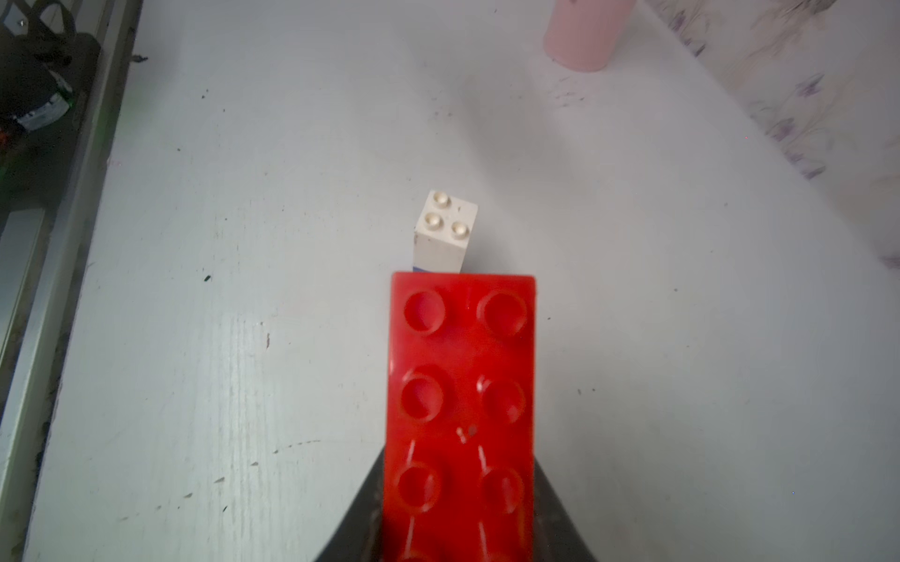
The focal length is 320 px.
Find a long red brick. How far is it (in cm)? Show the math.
Position in the image: (462, 384)
Edge pixels: (386, 416), (533, 419)
Apparent size = √((533 - 386)² + (419 - 416)²) = 147 px
Real size ≈ 3.0 cm
Distance from the camera = focal length · real size / apparent size = 320 · 3.0 / 147 = 6.5 cm
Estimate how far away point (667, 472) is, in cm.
21.4
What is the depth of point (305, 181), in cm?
28.2
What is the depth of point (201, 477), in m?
0.181
